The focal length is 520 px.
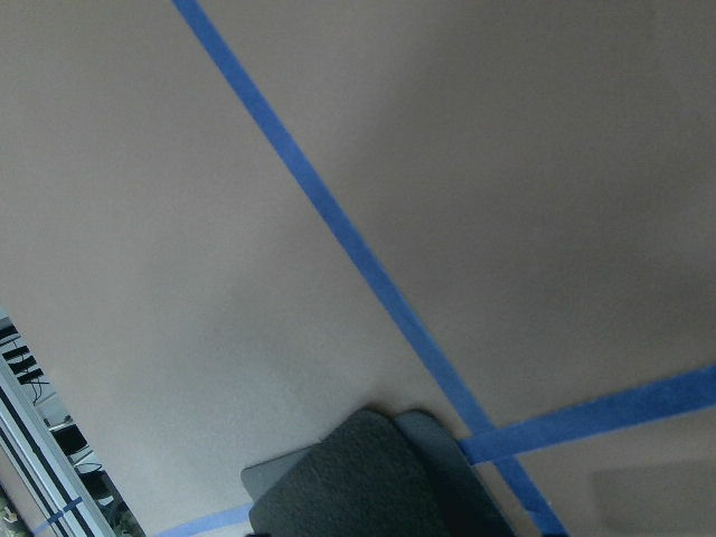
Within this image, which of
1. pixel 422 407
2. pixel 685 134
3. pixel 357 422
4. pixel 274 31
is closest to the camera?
pixel 685 134

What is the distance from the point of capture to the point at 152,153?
235mm

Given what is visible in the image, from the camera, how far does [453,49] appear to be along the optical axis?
134mm

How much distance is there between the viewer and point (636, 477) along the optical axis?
0.472 feet

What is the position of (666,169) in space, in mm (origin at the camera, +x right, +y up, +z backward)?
(68, 22, -114)

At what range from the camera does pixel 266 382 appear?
24.5 centimetres

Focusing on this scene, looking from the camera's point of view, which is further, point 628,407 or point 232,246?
point 232,246

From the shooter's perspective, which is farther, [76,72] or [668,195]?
[76,72]

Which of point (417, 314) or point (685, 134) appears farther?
point (417, 314)

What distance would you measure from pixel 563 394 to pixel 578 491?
3.4cm

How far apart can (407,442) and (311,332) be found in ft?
0.187

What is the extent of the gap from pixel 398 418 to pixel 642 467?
0.083 m

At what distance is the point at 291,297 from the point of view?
0.693 ft

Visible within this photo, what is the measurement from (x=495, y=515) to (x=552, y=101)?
0.140m

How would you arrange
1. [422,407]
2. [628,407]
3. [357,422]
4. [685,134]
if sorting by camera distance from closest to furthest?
[685,134], [628,407], [422,407], [357,422]

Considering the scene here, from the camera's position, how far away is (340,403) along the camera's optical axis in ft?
0.709

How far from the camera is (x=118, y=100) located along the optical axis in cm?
23.7

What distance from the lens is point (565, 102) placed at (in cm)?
12.2

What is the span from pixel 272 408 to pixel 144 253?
10.6cm

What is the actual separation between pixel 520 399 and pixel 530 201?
0.063m

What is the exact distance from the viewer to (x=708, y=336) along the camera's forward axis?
0.396ft

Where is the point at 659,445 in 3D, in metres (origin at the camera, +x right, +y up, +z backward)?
(0.080, -0.048, -0.137)

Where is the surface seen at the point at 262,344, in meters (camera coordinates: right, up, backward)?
(-0.044, -0.035, -0.236)
